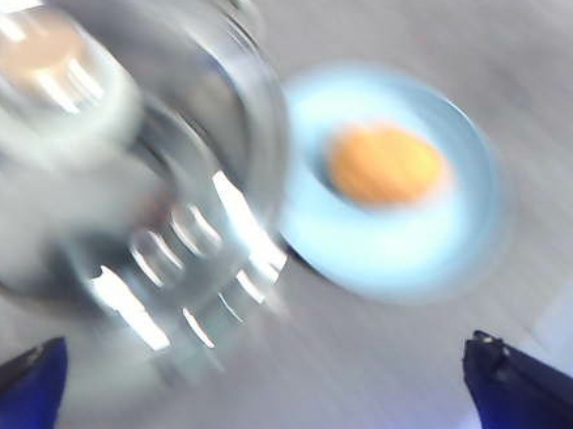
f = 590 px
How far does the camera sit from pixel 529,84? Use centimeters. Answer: ~56.9 cm
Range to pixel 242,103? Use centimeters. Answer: ~34.9 cm
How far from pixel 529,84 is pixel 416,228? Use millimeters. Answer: ~207 mm
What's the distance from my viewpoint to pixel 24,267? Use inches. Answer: ~14.3 in
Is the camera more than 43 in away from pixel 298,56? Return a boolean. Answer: false
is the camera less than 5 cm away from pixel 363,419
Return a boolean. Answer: false
